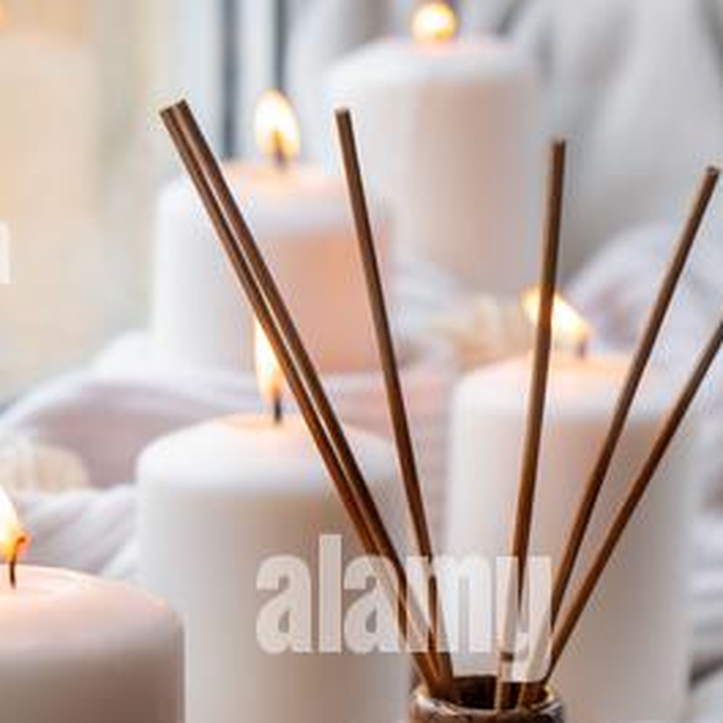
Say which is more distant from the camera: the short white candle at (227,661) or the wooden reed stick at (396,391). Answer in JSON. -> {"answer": "short white candle"}
